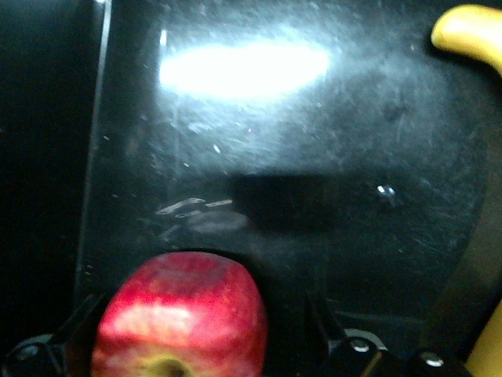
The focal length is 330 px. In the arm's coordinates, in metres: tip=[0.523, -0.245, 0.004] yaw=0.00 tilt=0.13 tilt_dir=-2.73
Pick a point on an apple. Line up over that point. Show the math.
Apple: at (186, 317)
Going straight down, the gripper lands at: (208, 300)
Offset right in the picture ≈ 0.002 m
Offset up in the picture ≈ 0.021 m, after correcting for the viewing angle (in raw pixels, the point is below the landing spot)
Picture right, in the arm's axes = (cos(yaw), sin(yaw)) = (cos(0.00), sin(0.00)) = (1.000, 0.000)
Picture up, in the arm's axes = (-sin(yaw), cos(yaw)) = (0.000, 1.000)
Move = offset right * picture right + offset up * picture up = 0.002 * (1.000, 0.000) + 0.021 * (0.000, 1.000) = (0.002, 0.021) m
Goal = tip + move = (0.523, -0.245) + (0.002, 0.021) = (0.525, -0.224) m
Distance to move = sqrt(0.002^2 + 0.021^2) = 0.021 m
Lined up to begin with (within 0.02 m)? 0.021 >= 0.02, so no
